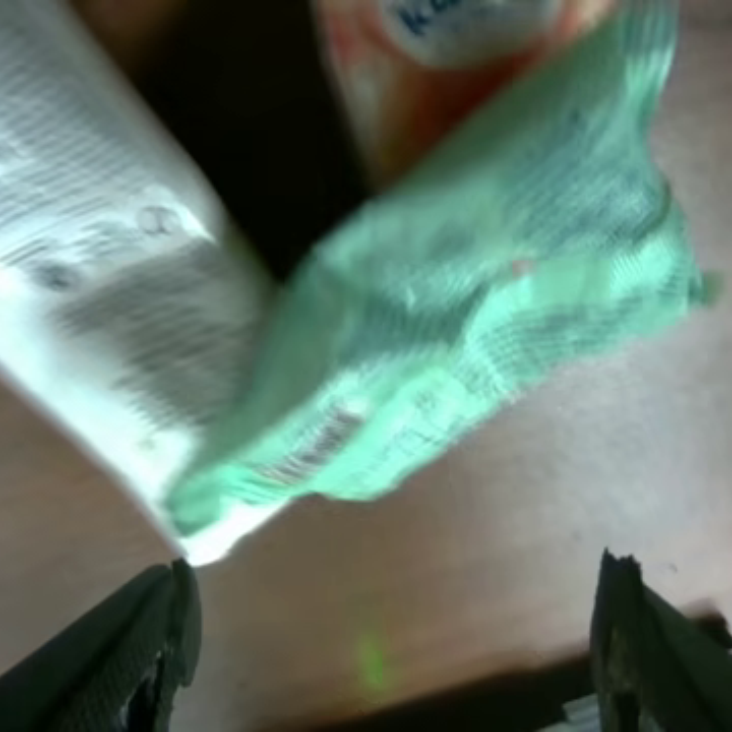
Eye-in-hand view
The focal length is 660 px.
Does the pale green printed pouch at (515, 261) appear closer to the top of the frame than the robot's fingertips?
yes

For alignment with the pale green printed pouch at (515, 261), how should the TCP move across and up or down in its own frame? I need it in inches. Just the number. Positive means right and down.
+0.9, -1.6

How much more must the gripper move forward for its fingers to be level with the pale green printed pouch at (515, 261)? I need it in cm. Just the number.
3.8

